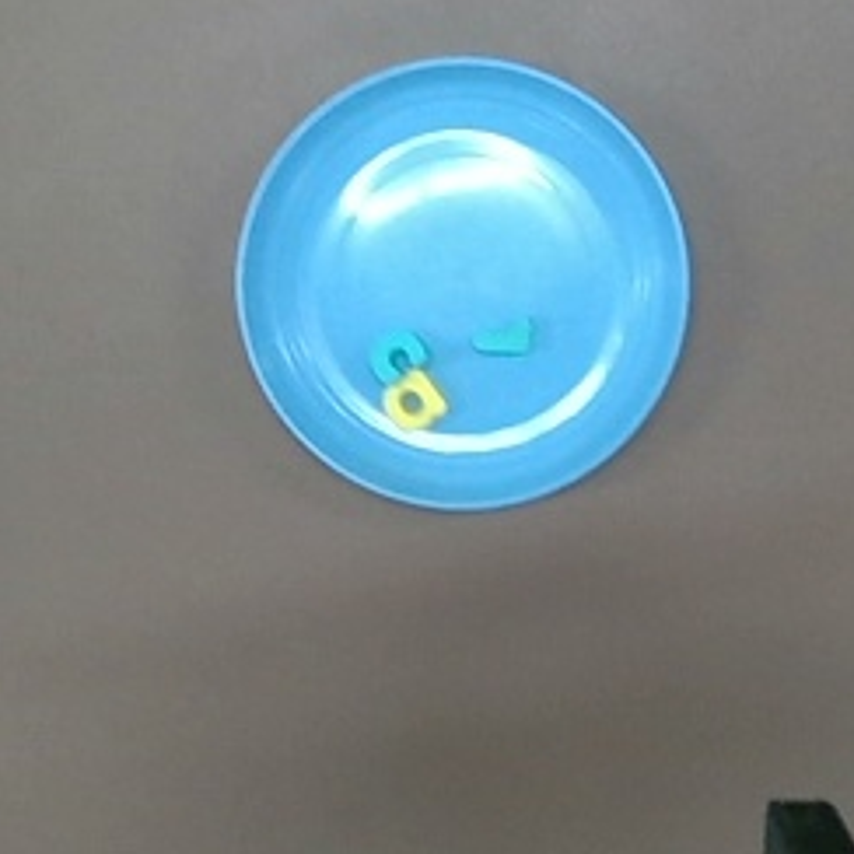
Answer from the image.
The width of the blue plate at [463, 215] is 196 millimetres.
